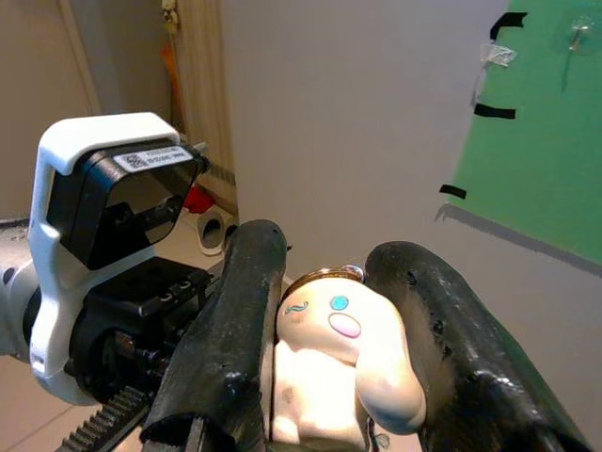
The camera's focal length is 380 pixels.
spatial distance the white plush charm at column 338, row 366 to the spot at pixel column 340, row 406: 0.7 centimeters.
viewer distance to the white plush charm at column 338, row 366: 7.4 centimeters.
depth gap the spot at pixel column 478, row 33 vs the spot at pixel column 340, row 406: 49.0 centimeters.
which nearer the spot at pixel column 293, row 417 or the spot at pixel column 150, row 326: The spot at pixel column 293, row 417.
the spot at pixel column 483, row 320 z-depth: 6.5 centimeters.
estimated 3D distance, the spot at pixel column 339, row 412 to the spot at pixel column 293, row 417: 0.9 centimeters.
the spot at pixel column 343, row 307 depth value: 7.9 centimeters.
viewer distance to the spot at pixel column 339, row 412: 6.8 centimeters.
